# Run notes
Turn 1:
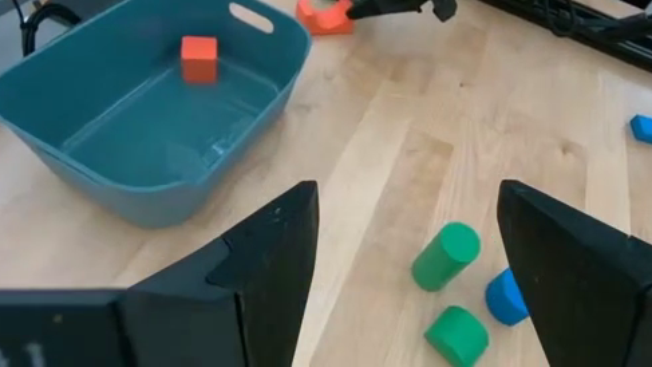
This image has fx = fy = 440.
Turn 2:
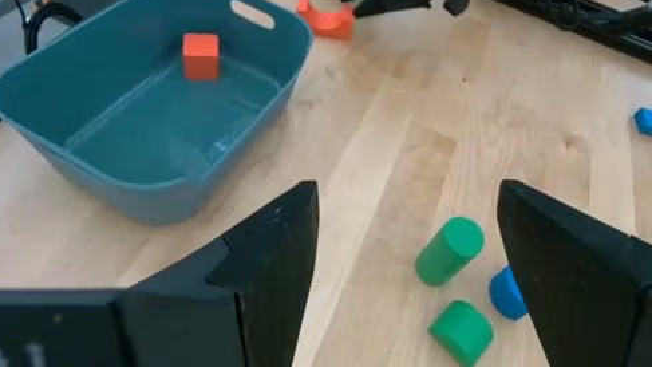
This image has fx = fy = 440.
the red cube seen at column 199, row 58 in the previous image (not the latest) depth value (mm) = 386
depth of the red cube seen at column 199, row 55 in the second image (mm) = 385
